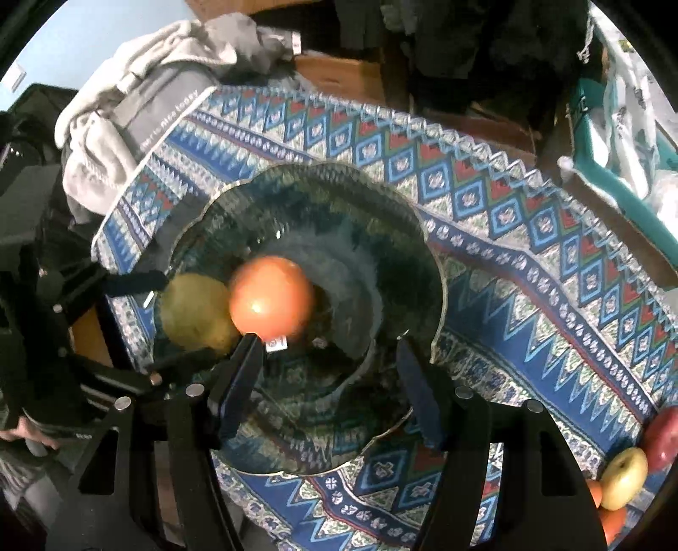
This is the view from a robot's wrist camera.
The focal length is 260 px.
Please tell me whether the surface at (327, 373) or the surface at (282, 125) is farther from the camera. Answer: the surface at (282, 125)
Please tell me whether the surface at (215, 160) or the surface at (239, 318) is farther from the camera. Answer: the surface at (215, 160)
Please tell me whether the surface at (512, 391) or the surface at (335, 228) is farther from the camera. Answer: the surface at (335, 228)
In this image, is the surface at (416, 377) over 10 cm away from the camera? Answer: no
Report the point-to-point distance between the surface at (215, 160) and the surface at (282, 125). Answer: 10.9 cm
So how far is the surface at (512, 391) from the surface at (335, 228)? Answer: 19.6 cm
